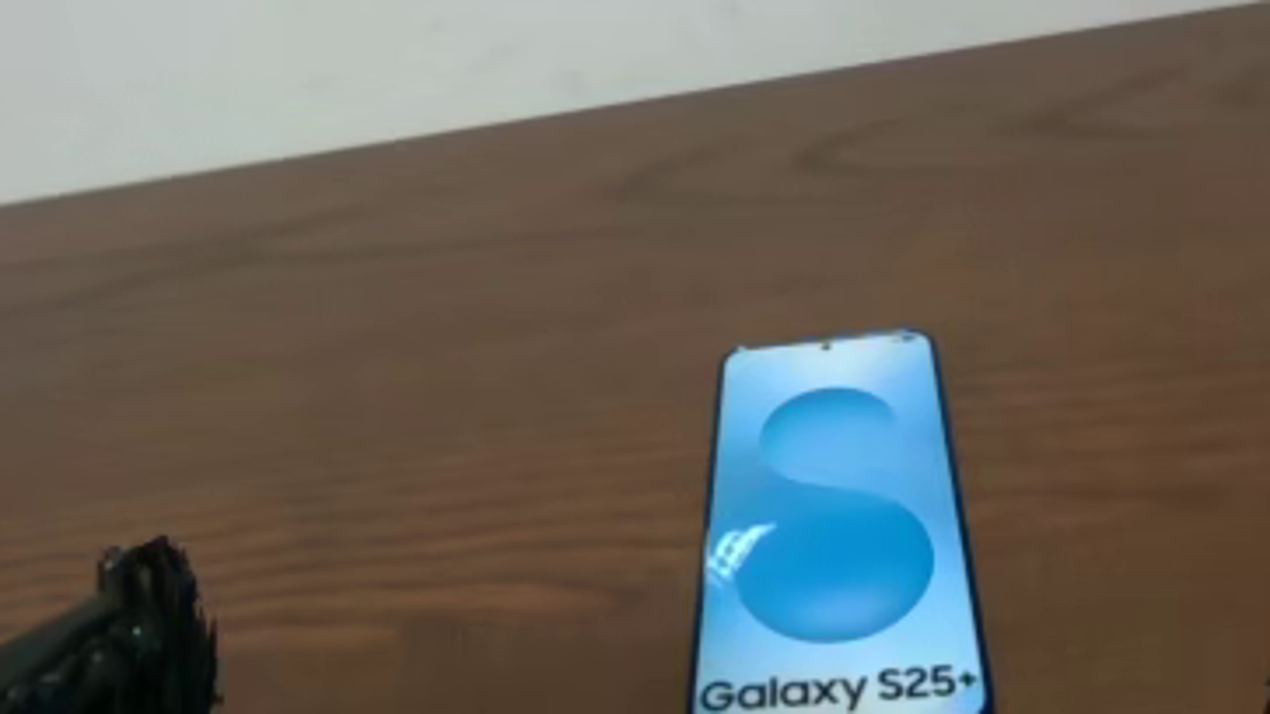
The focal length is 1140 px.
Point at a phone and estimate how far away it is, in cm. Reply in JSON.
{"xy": [837, 621], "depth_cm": 29.5}
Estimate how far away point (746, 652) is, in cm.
29.1
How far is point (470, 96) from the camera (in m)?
0.598
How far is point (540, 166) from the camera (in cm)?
56.2
